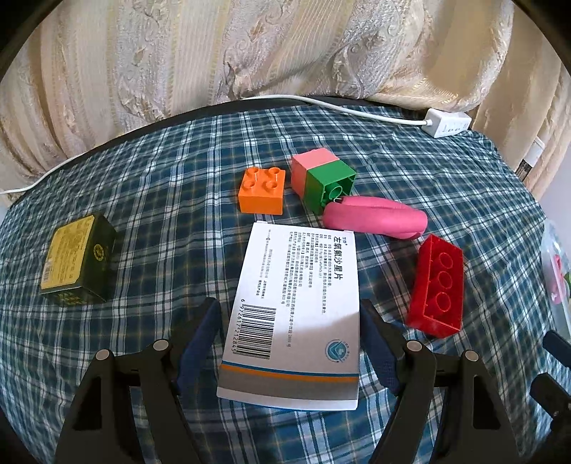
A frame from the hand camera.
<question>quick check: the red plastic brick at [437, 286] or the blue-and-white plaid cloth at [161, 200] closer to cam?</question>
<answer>The red plastic brick</answer>
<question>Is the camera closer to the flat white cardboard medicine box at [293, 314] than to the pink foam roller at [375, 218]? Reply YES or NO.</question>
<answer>YES</answer>
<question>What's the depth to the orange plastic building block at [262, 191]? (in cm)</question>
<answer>15.1 centimetres</answer>
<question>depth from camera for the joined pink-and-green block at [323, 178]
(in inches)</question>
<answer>5.6 inches</answer>
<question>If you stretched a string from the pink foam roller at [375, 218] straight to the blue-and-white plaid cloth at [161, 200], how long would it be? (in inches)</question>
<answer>6.8 inches</answer>
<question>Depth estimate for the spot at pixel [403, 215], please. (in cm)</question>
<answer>12.7 centimetres</answer>
